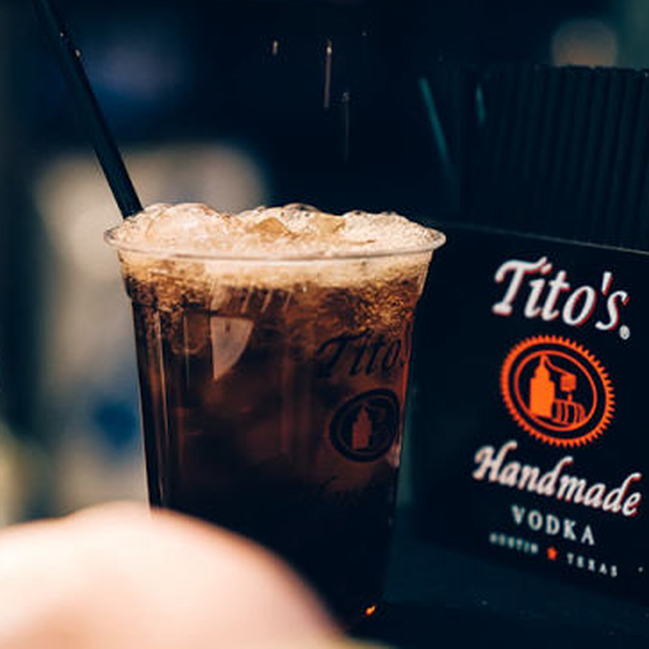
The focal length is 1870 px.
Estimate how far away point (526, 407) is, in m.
0.576
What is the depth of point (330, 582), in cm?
52.7
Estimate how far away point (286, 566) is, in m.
0.522
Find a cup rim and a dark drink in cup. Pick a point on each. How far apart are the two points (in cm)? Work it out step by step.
Cup rim: pixel (280, 257), depth: about 49.7 cm
Dark drink in cup: pixel (279, 377), depth: about 51.5 cm
Difference in the image plane: about 3.2 cm
Depth difference = 51.5 - 49.7 = 1.8 cm
Distance = sqrt(difference in the image plane^2 + depth difference^2) = sqrt(3.2^2 + 1.8^2) = 3.7 cm
